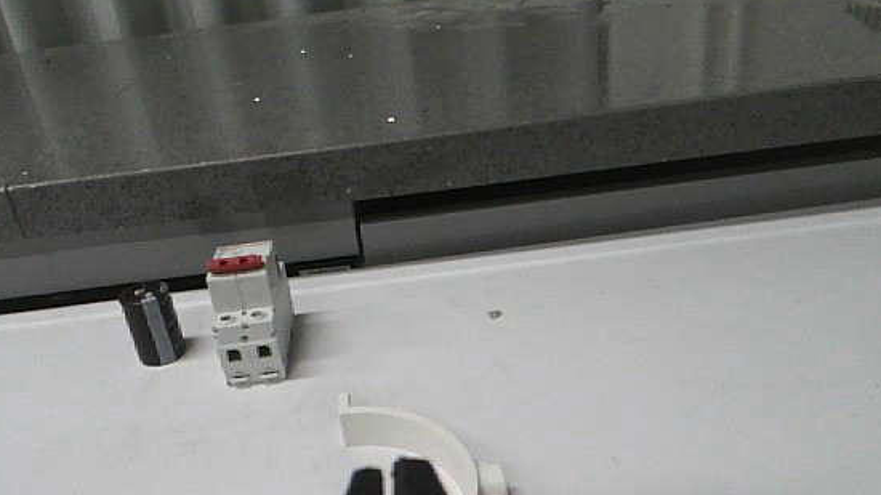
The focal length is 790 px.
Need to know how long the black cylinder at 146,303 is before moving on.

0.052 m

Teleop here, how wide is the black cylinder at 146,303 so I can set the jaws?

0.027 m

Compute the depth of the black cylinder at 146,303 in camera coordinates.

0.474 m

